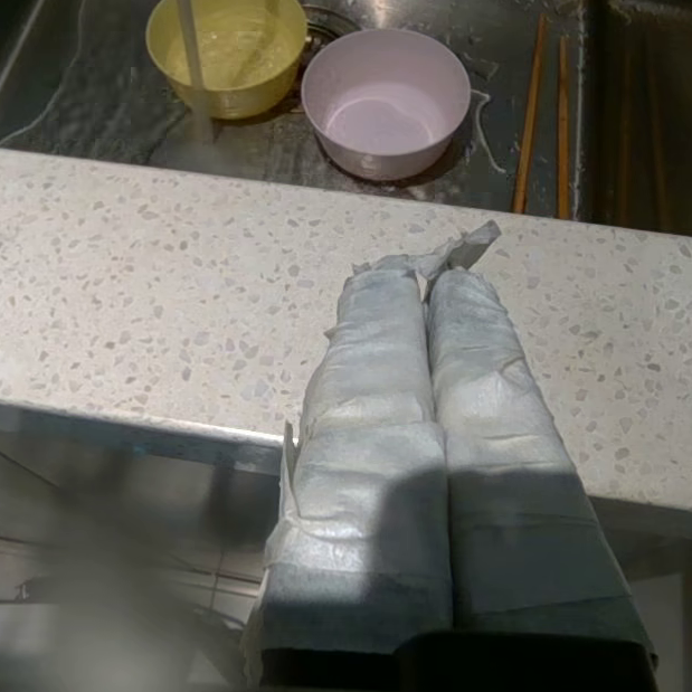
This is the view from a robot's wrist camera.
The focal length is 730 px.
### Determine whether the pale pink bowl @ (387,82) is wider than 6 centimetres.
Yes.

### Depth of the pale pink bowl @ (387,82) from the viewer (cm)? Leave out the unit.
57.8

